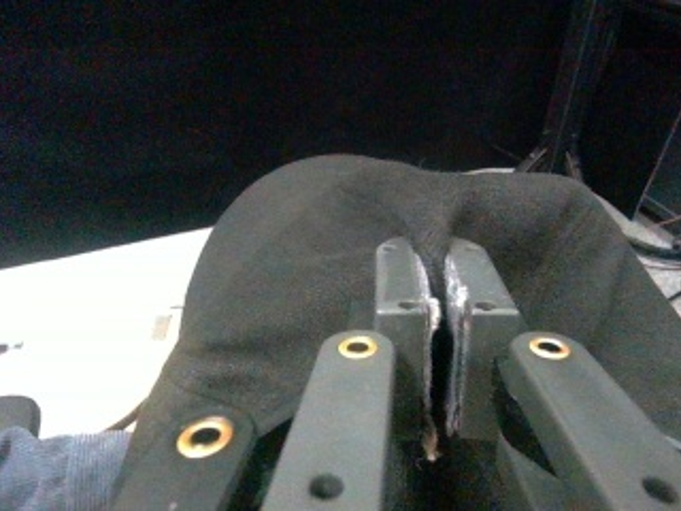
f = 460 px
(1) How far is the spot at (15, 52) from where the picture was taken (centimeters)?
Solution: roughly 96.7 cm
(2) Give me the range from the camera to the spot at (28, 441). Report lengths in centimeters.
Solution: roughly 41.4 cm
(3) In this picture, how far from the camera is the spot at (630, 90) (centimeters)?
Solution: roughly 126.5 cm
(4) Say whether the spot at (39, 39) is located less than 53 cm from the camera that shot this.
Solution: no
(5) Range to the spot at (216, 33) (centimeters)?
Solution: roughly 104.3 cm
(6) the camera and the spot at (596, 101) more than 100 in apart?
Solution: no
